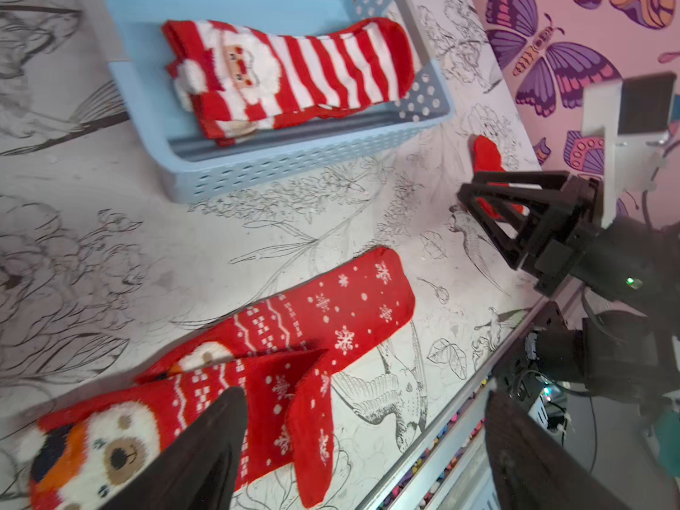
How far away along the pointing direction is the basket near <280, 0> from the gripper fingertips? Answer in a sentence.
The fingertips would come level with the basket near <280, 0> after a forward move of 0.350 m.
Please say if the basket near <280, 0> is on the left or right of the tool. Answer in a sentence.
Measured against the claw, the basket near <280, 0> lies left.
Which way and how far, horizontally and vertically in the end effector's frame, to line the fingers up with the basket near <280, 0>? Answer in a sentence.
The alignment correction needed for the basket near <280, 0> in the tool frame is 0.095 m left and 0.152 m up.
